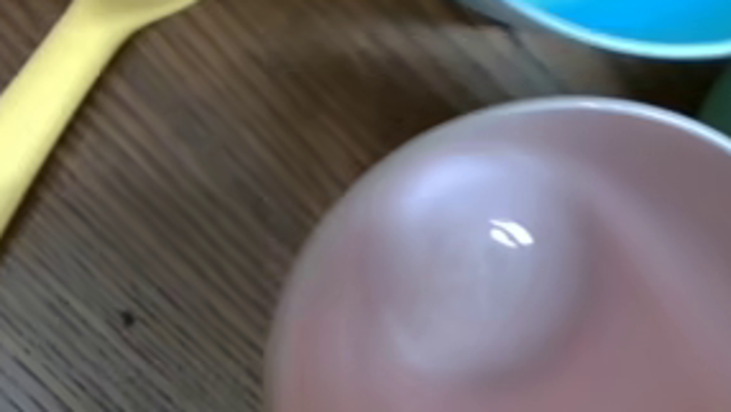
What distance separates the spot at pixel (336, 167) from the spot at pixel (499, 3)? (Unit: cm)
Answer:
8.7 cm.
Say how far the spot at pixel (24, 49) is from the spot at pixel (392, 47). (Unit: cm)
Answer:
7.7 cm.
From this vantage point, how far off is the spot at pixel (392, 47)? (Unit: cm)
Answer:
17.7 cm.
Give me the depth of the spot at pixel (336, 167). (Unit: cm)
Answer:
18.0 cm.
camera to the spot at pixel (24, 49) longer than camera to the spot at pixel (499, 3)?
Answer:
Yes.
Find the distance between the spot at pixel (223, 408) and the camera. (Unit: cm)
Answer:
18.7 cm.
